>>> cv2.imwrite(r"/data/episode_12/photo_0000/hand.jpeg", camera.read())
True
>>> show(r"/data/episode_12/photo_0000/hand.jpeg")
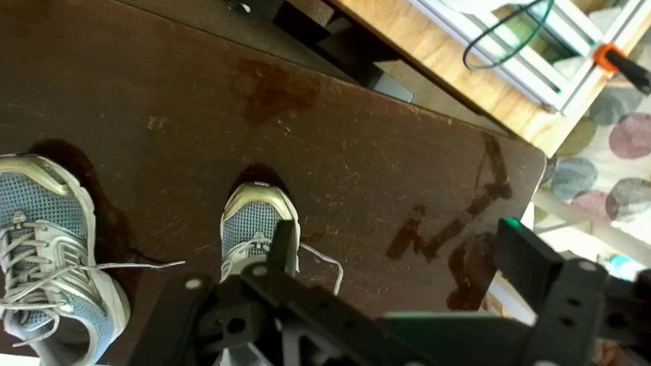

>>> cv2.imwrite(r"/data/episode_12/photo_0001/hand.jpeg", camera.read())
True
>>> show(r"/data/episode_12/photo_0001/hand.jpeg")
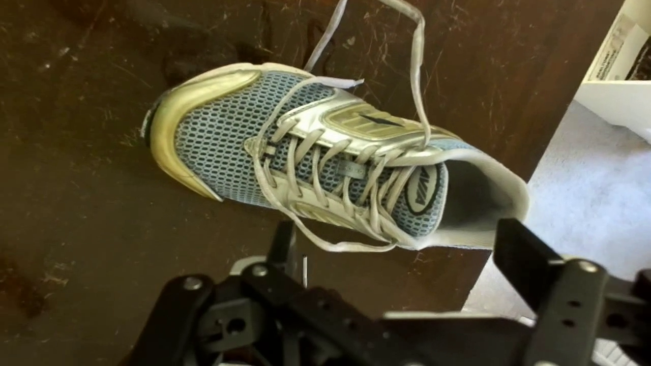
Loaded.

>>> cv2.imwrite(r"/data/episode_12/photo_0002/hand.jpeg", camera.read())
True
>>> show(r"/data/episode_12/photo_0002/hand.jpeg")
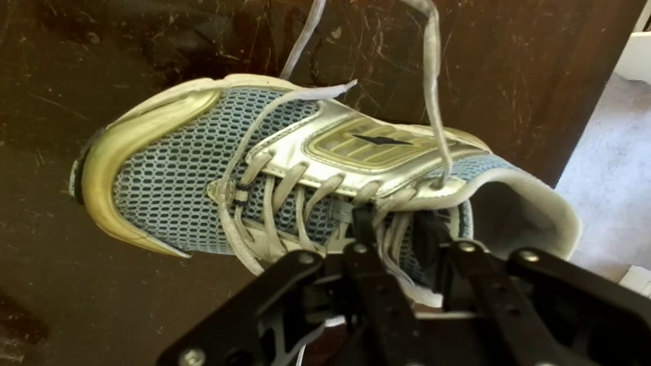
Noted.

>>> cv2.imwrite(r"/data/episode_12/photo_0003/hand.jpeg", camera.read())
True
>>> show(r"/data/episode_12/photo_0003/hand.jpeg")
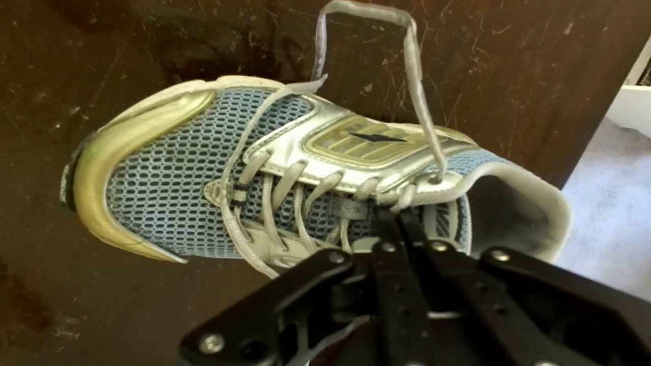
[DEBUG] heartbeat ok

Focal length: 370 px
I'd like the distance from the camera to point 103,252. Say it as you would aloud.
twenty-eight centimetres
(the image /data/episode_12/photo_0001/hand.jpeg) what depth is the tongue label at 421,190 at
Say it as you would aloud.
twenty-three centimetres
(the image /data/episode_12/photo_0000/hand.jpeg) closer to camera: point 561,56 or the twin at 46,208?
the twin at 46,208
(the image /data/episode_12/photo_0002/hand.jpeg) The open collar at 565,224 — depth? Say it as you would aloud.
twenty-one centimetres
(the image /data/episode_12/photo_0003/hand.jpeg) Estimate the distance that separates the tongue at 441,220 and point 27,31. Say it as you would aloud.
twenty-six centimetres
